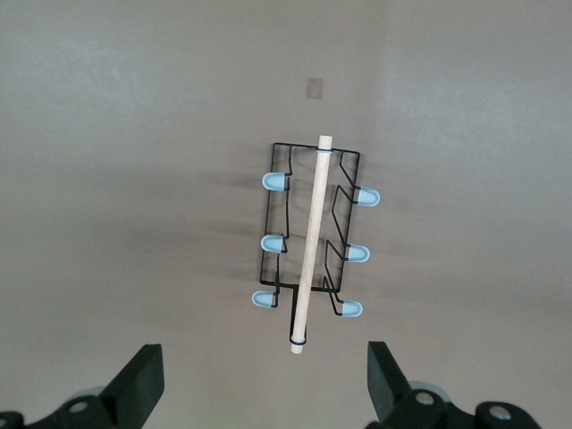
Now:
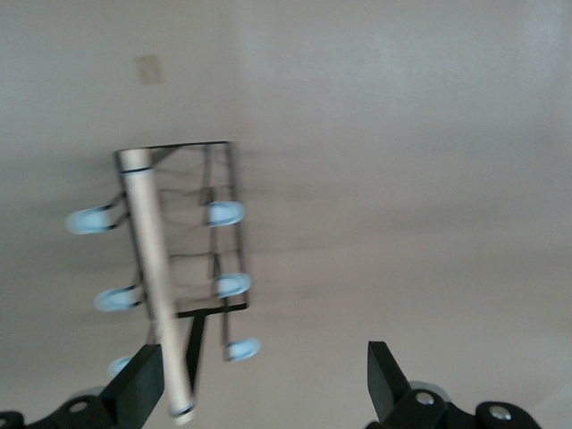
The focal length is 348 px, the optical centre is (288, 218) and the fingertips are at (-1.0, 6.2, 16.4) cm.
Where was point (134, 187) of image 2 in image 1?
[320, 161]
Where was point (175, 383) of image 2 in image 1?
[299, 319]
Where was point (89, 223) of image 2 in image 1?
[274, 183]
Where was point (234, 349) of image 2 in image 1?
[345, 307]
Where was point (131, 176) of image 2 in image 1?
[321, 153]
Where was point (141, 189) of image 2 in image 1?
[323, 164]
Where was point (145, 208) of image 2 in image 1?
[322, 178]
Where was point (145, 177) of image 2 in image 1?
[327, 156]
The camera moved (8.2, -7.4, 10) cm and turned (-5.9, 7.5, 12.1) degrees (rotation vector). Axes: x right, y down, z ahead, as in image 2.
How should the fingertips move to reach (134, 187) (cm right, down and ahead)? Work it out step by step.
In image 1: (320, 161)
Lens distortion: small
Corrected for the turn = (320, 161) rotated by (5.9, -7.5, -12.1) degrees = (258, 123)
Disparity in x = 258 - 134 = 124 px
Pixels from centre = 258 - 288 = -30 px
Depth = (focal length * move right - pixels from centre * move ahead) / disparity = (348 * 8.2 - (-30) * 10) / 124 = (2853.6 - (-300)) / 124 = 3153.6 / 124 = 25.4 cm
Right of the camera: about -11.4 cm
Down from the camera: about -2.3 cm
Offset = (right, down, depth) - fingertips = (-11.4, -2.3, 25.4) - (-1.0, 6.2, 16.4) = (-10.4, -8.5, 9.0) cm
Is that point where the fingertips would close? no
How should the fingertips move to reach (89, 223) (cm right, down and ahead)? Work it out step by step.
In image 1: (274, 183)
Lens distortion: small
Corrected for the turn = (274, 183) rotated by (5.9, -7.5, -12.1) degrees = (216, 154)
Disparity in x = 216 - 89 = 127 px
Pixels from centre = 216 - 288 = -72 px
Depth = (focal length * move right - pixels from centre * move ahead) / disparity = (348 * 8.2 - (-72) * 10) / 127 = (2853.6 - (-720)) / 127 = 3573.6 / 127 = 28.1 cm
Right of the camera: about -16.3 cm
Down from the camera: about 0.4 cm
Offset = (right, down, depth) - fingertips = (-16.3, 0.4, 28.1) - (-1.0, 6.2, 16.4) = (-15.3, -5.8, 11.7) cm
Is that point where the fingertips would close? no
